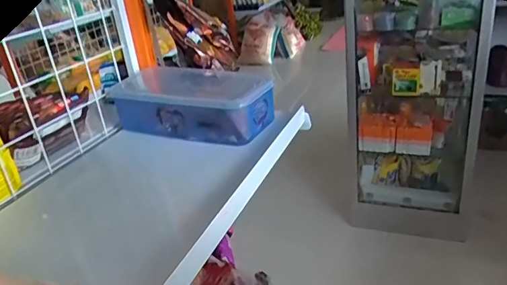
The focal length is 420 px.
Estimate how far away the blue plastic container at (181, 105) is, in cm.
68.1
